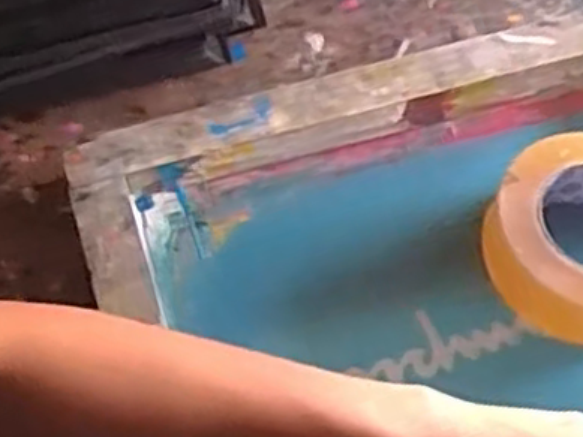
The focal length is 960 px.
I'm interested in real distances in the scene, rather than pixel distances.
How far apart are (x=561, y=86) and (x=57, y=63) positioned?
13.90 inches

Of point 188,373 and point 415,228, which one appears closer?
point 188,373

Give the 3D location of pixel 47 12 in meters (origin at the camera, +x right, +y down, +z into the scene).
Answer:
(-0.152, -0.128, 0.583)

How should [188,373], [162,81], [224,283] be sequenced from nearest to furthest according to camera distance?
[188,373] < [224,283] < [162,81]

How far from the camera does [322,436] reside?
1.550 feet

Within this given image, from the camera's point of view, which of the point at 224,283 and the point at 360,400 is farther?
the point at 224,283

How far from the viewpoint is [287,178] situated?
0.66 m

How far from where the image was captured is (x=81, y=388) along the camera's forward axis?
17.47 inches

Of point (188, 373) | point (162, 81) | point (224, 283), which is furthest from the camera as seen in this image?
point (162, 81)

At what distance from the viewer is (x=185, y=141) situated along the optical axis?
623mm

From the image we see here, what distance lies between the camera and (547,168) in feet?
1.99

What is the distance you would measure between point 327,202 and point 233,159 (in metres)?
0.07

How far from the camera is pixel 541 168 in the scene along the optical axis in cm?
60.6

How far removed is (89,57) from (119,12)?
0.04 metres

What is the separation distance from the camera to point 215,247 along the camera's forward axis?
0.62m

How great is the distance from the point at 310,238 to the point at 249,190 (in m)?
0.05

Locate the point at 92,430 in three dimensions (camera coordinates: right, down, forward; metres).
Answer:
(-0.094, 0.099, 0.451)

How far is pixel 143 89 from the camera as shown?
2.256ft

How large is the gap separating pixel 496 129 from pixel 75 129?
298mm

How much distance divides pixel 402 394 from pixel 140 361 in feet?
0.44

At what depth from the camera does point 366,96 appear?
0.64 m

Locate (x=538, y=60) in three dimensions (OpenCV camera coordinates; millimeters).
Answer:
(168, -109, 667)

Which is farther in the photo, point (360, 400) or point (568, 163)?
point (568, 163)
